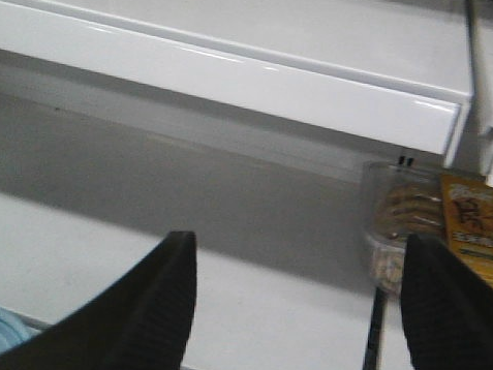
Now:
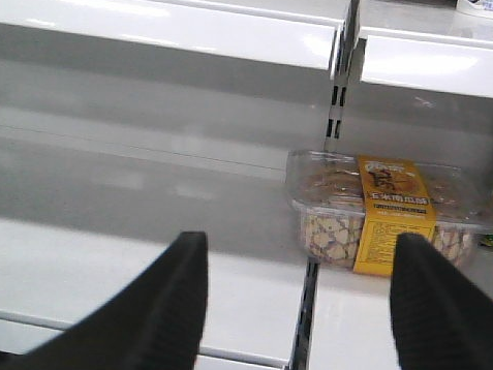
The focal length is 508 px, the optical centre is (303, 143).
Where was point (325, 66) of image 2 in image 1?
[439, 150]
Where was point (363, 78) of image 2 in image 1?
[491, 183]
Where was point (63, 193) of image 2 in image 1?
[130, 181]
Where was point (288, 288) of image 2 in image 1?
[354, 324]
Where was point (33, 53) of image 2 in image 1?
hidden
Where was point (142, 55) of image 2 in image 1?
hidden
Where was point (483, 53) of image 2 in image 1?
out of view
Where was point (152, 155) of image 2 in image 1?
[219, 141]
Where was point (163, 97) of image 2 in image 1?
hidden
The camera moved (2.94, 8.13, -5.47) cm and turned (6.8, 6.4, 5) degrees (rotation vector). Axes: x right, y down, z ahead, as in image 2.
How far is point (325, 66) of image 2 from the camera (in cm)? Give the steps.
In image 1: (439, 150)
Lens distortion: small
With the camera's turn undone = (439, 150) rotated by (-6.8, -6.4, -5) degrees = (383, 201)
Shift in y = 201 − 66 = 135 px
Pixels from centre = 201 − 143 = 58 px
Depth = (focal length × move down − pixels from centre × move ahead) ÷ shift = (508 × 8.13 − 58 × (-5.47)) ÷ 135 = (4130.04 − (-317.26)) ÷ 135 = 4447.3 ÷ 135 = 32.9 cm
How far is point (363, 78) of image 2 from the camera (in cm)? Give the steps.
In image 1: (491, 183)
Lens distortion: small
With the camera's turn undone = (491, 183) rotated by (-6.8, -6.4, -5) degrees = (436, 228)
Shift in y = 228 − 78 = 150 px
Pixels from centre = 228 − 143 = 85 px
Depth = (focal length × move down − pixels from centre × move ahead) ÷ shift = (508 × 8.13 − 85 × (-5.47)) ÷ 150 = (4130.04 − (-464.95)) ÷ 150 = 4594.99 ÷ 150 = 30.6 cm
